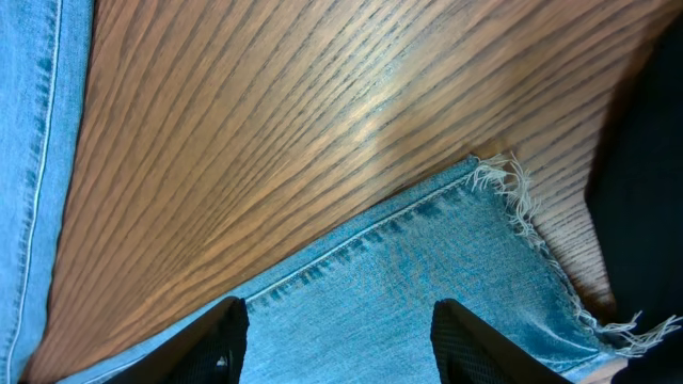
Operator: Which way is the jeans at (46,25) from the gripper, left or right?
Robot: left
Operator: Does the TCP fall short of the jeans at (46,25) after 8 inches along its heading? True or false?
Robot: false
